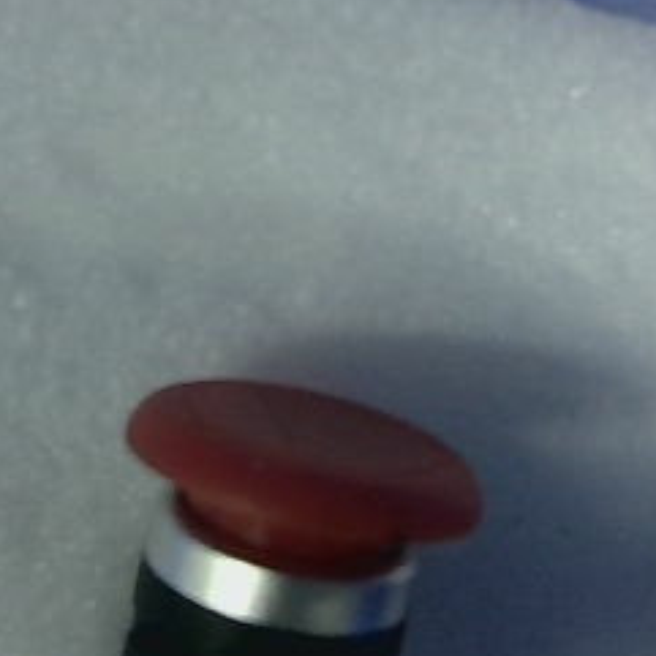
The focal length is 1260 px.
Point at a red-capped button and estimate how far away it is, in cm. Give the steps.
Pixel: (300, 480)
Edges: (128, 435), (472, 529)
Span in the image = √((472 − 128)² + (529 − 435)²) = 357 px
True span ≈ 3.9 cm
Distance from the camera = focal length × true span / span in the image = 1260 × 3.9 / 357 = 13.8 cm
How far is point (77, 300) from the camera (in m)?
0.150
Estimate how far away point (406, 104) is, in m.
0.152
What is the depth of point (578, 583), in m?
0.164
